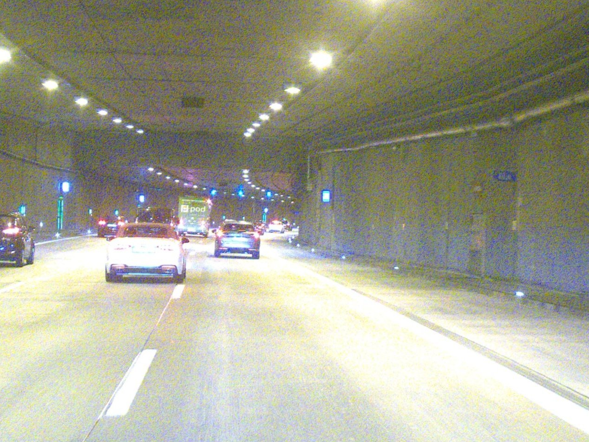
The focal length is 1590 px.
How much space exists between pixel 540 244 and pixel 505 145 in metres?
5.05

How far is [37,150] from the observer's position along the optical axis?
259ft

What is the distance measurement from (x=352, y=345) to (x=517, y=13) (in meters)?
8.06

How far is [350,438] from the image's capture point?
11415 millimetres

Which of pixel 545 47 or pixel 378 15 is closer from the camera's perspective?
pixel 378 15

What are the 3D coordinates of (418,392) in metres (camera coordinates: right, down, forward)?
(1.11, 1.54, 14.35)

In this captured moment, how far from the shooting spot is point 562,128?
105 feet

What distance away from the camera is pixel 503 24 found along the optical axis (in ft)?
88.4

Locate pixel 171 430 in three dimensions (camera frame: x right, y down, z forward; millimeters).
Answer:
(-910, 1535, 11734)

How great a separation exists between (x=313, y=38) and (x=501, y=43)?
3.53 metres

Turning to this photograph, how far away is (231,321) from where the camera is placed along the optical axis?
24160 mm

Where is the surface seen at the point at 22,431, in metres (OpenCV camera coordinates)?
(-1.98, 1.52, 11.52)

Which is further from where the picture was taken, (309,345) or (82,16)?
(82,16)

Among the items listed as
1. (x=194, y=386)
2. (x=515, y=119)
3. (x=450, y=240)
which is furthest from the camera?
(x=450, y=240)

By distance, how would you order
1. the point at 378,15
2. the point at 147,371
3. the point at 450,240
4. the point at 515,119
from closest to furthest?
the point at 147,371 < the point at 378,15 < the point at 515,119 < the point at 450,240

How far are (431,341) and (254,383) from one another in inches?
234

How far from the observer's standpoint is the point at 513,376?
15.9 metres

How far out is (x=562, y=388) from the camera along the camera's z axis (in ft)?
48.5

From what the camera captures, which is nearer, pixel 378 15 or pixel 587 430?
pixel 587 430

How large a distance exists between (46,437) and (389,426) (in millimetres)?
2555

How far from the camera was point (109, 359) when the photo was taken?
17402 mm

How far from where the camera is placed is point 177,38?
30.9 metres

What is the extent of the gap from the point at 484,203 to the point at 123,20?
1546 centimetres
